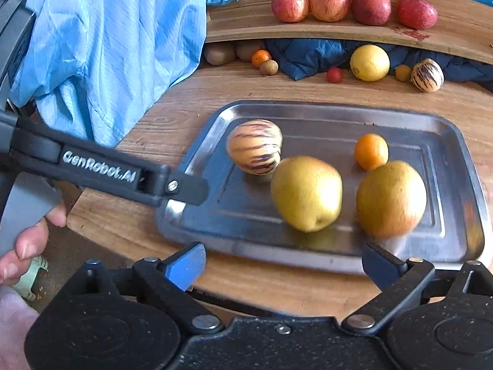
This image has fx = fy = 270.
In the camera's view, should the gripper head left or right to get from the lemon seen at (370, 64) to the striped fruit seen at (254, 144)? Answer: left
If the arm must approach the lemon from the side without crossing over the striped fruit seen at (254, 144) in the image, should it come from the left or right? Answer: right
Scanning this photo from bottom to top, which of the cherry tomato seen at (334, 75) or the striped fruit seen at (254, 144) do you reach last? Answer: the cherry tomato
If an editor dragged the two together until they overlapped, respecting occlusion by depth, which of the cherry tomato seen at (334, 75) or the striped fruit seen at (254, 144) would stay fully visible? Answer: the striped fruit
